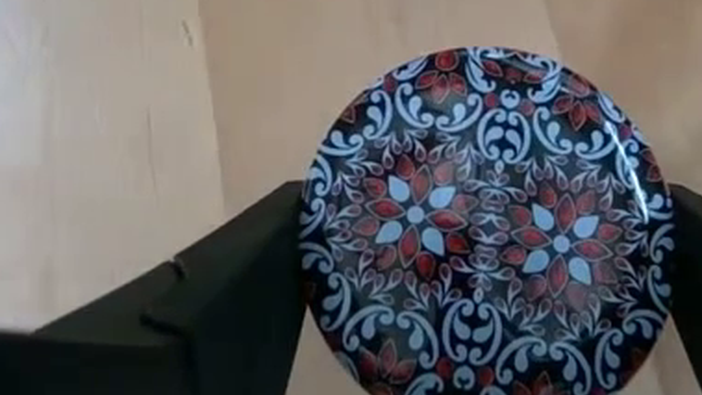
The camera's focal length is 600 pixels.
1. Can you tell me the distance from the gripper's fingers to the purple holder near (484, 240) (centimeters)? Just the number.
2.2
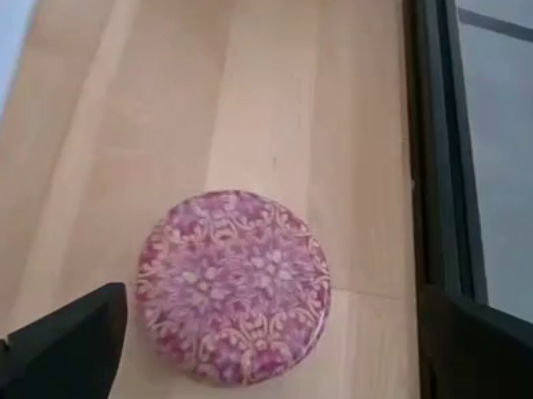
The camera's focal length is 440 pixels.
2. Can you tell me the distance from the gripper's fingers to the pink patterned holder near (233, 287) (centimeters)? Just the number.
3.0
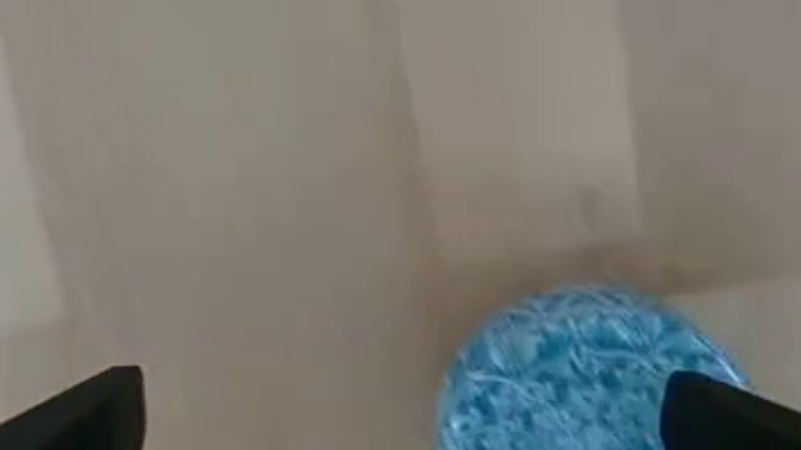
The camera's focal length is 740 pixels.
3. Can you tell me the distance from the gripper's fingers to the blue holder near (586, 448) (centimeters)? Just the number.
4.5
